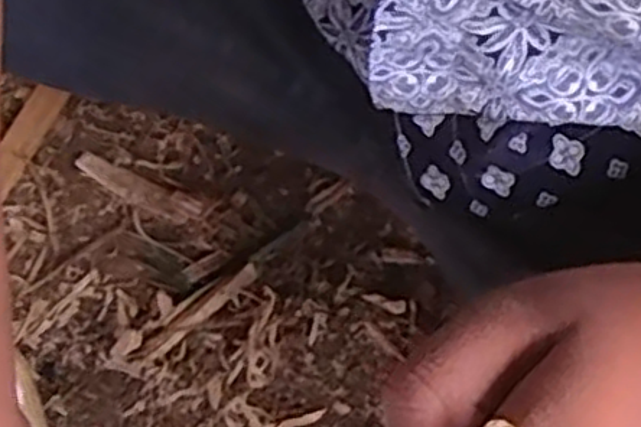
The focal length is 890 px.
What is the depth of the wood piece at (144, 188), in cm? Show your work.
Opposite edges: (74, 163), (201, 218)
Physical span ≈ 7.5 cm
Span in pixels = √((201 − 74)² + (218 − 163)²) = 138 px
Depth = focal length × physical span / span in pixels = 890 × 7.5 / 138 = 48.4 cm
